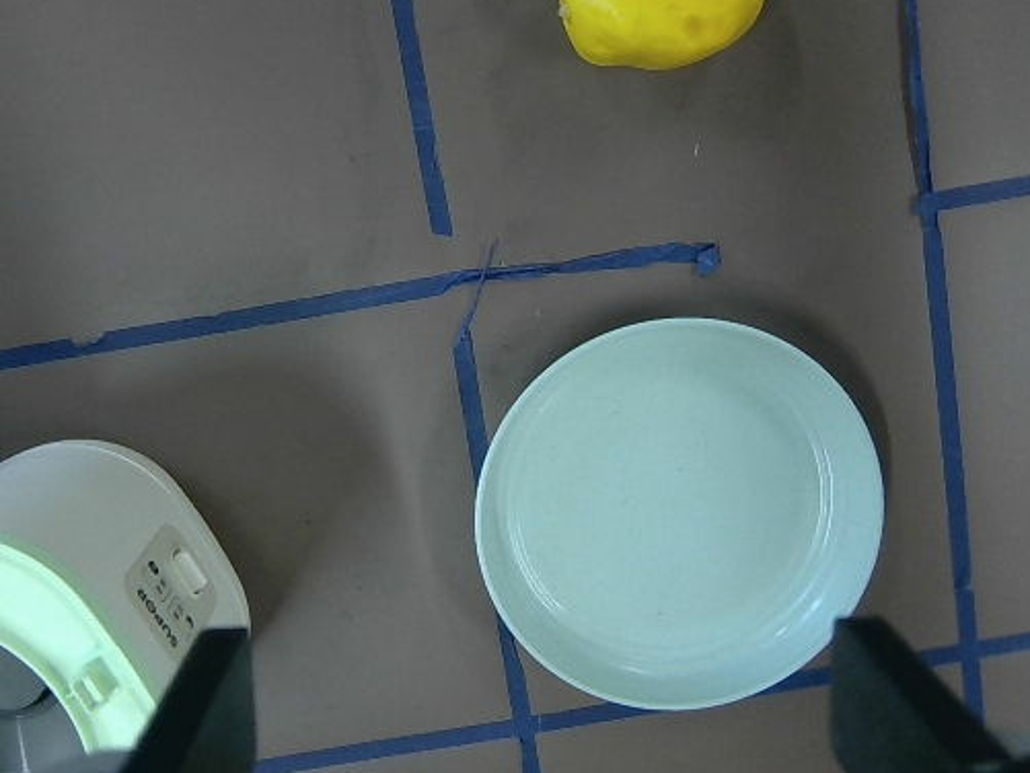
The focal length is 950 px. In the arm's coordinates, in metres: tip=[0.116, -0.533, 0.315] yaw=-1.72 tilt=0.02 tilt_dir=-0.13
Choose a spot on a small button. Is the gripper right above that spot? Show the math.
Small button: at (186, 578)
Going straight down, the gripper lands at: (491, 364)
Offset right in the picture ≈ -0.133 m
Offset up in the picture ≈ -0.079 m
Picture right, in the arm's axes = (cos(yaw), sin(yaw)) = (cos(-1.72), sin(-1.72)) = (-0.149, -0.989)
Picture up, in the arm's axes = (-sin(yaw), cos(yaw)) = (0.989, -0.149)
Move = offset right × picture right + offset up × picture up = -0.133 × (-0.149, -0.989) + (-0.079) × (0.989, -0.149) = (-0.058, 0.143) m
Target = tip + move = (0.116, -0.533) + (-0.058, 0.143) = (0.058, -0.390) m
Length of the move = √((-0.058)² + 0.143²) = 0.154 m
Lined up (within 0.02 m)? 0.154 ≥ 0.02, so no
